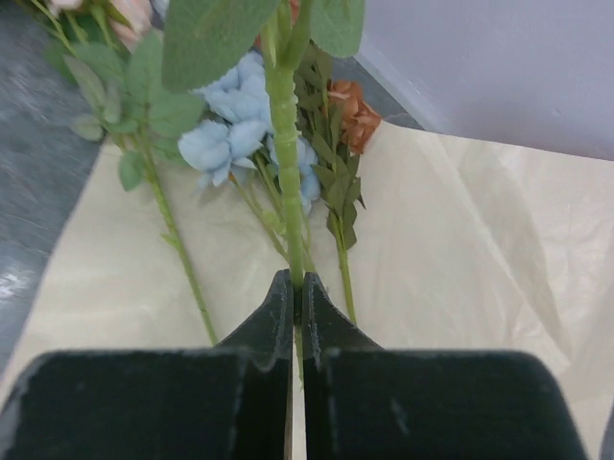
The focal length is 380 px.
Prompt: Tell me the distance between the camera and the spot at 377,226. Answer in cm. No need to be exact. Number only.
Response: 36

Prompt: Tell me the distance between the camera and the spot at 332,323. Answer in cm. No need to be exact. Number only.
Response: 9

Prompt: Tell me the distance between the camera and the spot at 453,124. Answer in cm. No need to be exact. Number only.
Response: 44

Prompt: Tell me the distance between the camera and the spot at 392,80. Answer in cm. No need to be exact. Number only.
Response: 43

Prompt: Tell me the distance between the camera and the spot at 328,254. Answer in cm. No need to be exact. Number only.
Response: 34

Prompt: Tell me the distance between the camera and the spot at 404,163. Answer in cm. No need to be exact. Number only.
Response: 39

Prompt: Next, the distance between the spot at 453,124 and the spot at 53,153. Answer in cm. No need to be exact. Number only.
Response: 40

